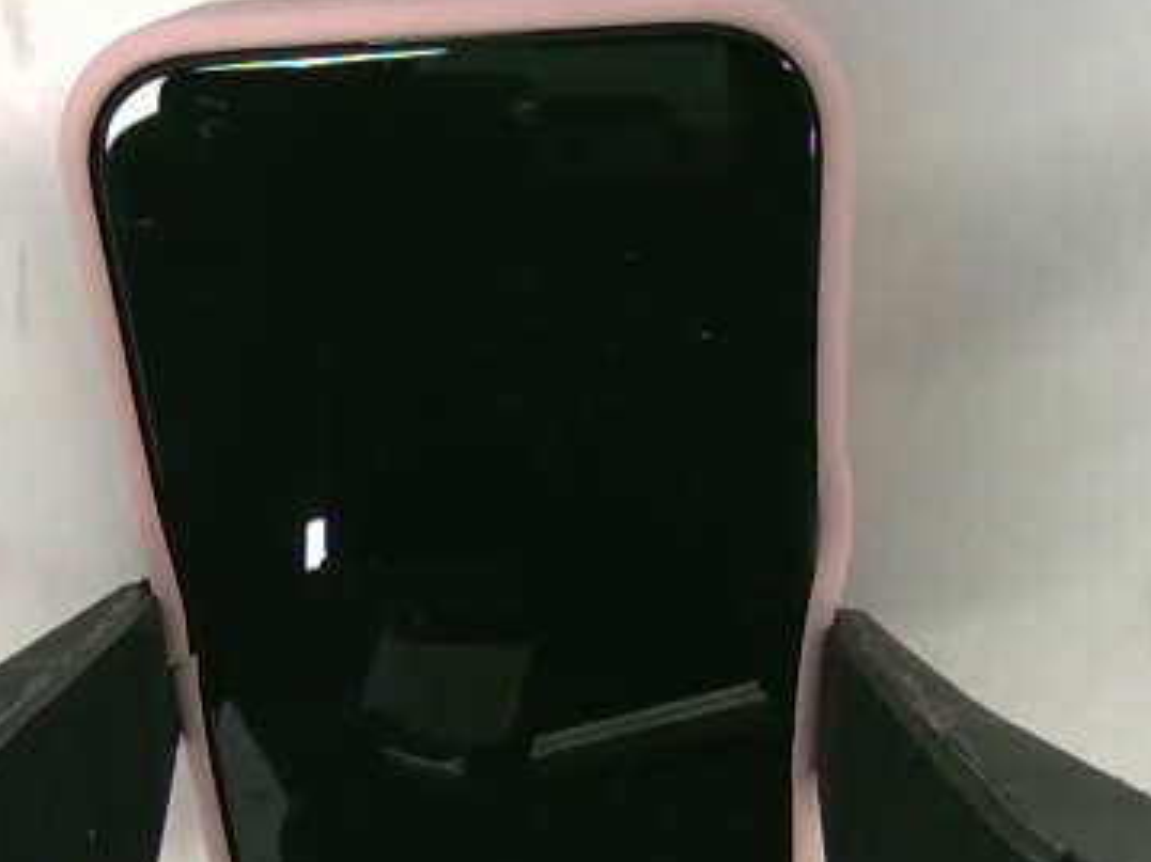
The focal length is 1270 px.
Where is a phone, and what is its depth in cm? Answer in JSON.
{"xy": [466, 277], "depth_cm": 12.1}
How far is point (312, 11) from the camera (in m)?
0.117
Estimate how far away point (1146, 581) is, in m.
0.157
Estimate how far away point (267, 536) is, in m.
0.133
